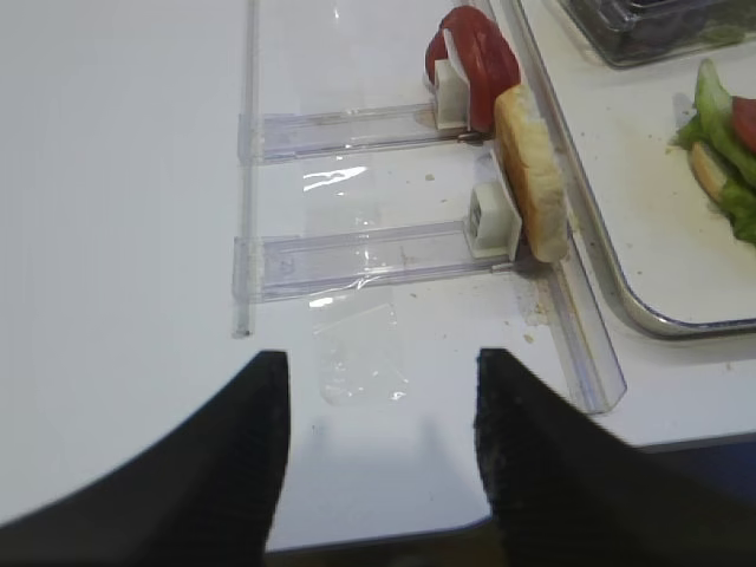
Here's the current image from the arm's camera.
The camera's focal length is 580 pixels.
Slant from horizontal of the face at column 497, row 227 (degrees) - 87 deg
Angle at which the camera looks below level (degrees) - 59 deg
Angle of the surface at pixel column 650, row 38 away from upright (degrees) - 3 deg
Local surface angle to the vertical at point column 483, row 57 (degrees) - 70 deg
